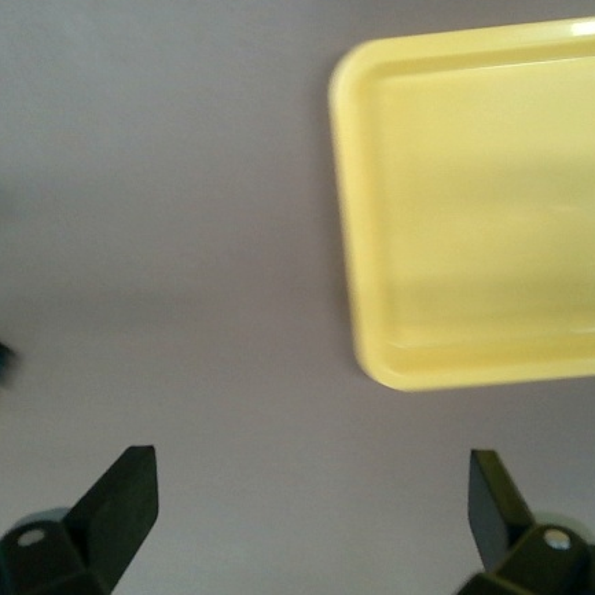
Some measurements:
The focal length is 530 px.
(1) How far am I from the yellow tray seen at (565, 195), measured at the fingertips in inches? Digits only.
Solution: 12.4
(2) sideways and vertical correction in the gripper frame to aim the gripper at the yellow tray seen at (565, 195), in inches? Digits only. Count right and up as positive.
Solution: (6.8, 3.4)
